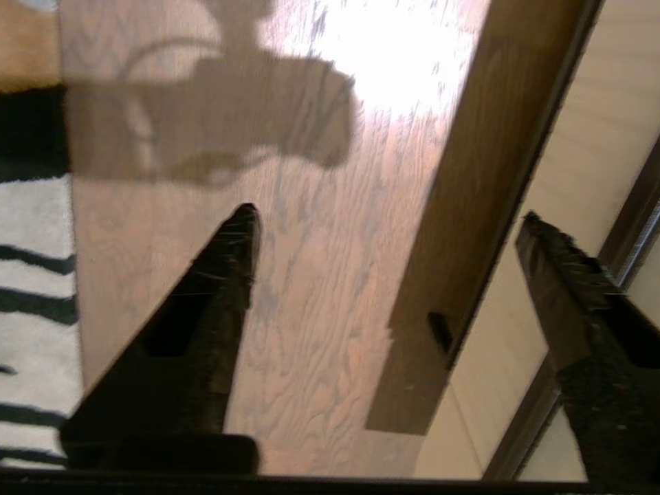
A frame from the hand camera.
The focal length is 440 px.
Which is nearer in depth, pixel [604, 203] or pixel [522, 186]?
pixel [604, 203]
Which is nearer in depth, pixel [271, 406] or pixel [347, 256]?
pixel [347, 256]
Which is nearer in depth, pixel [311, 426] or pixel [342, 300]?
pixel [342, 300]
